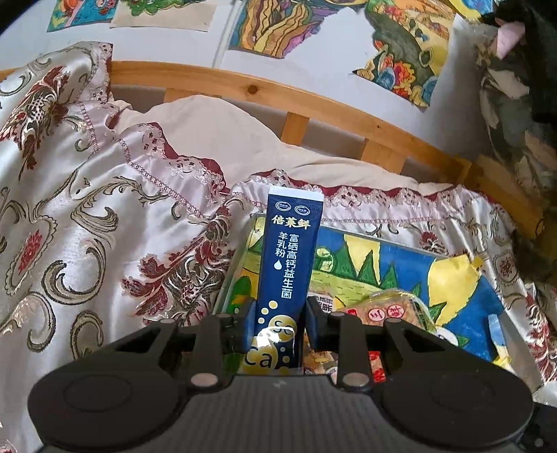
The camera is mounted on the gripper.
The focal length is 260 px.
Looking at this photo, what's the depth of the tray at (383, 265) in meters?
0.330 meters
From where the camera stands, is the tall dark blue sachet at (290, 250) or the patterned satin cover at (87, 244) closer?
The tall dark blue sachet
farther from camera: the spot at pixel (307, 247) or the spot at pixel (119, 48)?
The spot at pixel (119, 48)
